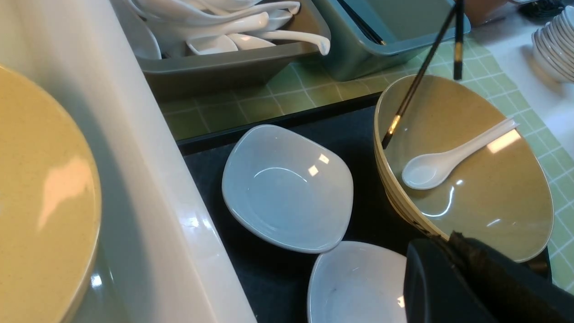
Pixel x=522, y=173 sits 0.448 metres from the camera.
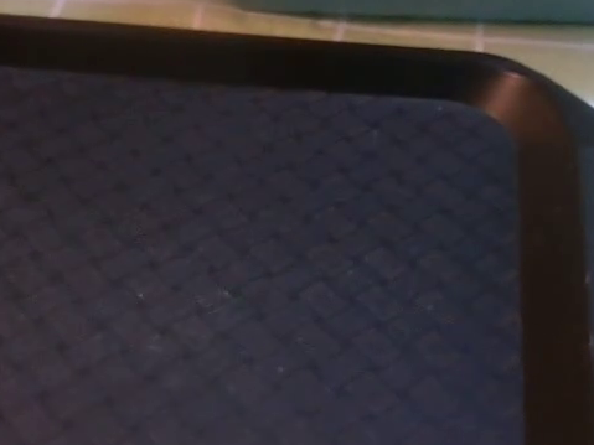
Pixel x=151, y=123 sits 0.338 metres from the camera.
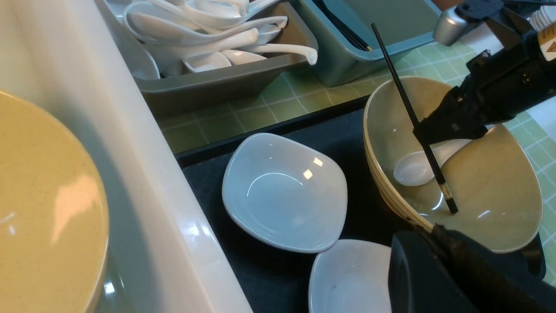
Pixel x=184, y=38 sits 0.406 metres from the camera.
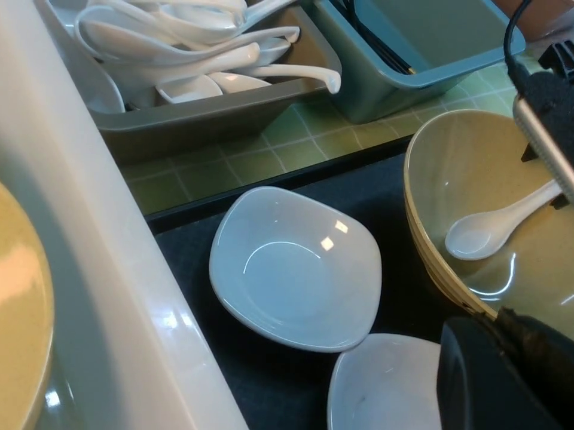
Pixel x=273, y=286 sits 0.406 metres from the camera.
